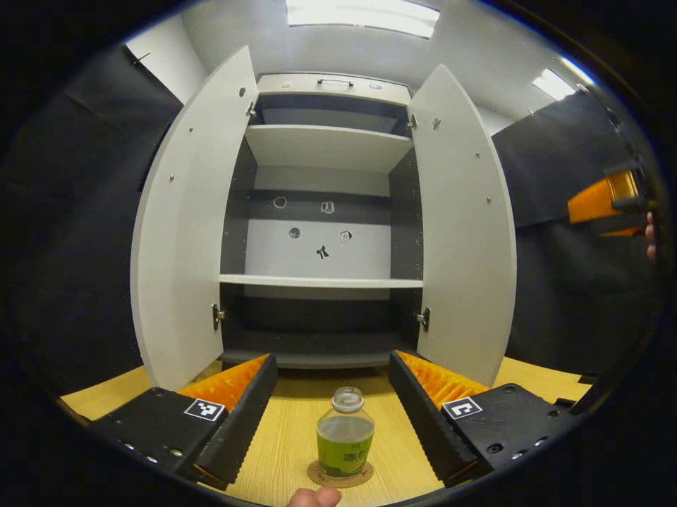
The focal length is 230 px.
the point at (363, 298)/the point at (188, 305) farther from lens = The point at (363, 298)
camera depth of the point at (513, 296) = 23.3 cm
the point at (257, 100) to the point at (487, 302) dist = 78.7 cm
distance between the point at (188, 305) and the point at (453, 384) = 33.7 cm
